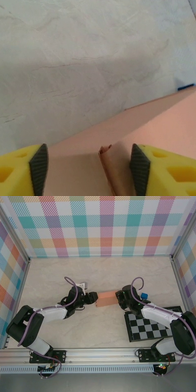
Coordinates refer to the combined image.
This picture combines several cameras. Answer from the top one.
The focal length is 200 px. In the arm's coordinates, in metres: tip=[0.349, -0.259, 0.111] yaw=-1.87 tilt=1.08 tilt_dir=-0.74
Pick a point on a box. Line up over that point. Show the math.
Box: pixel (165, 126)
Going straight down, the gripper lands at: (89, 155)
Gap right in the picture ≈ 0.055 m
Gap up in the picture ≈ 0.020 m
Picture right, in the arm's axes = (cos(yaw), sin(yaw)) = (cos(-1.87), sin(-1.87)) = (-0.295, -0.956)
Picture up, in the arm's axes = (-sin(yaw), cos(yaw)) = (0.956, -0.295)
Move = gap right · picture right + gap up · picture up = 0.055 · (-0.295, -0.956) + 0.020 · (0.956, -0.295) = (0.003, -0.058) m
New position = tip + move = (0.349, -0.259) + (0.003, -0.058) = (0.352, -0.317) m
Length of the move = √(0.003² + (-0.058)²) = 0.058 m
Lined up before the move (within 0.02 m)? 0.058 ≥ 0.02, so no
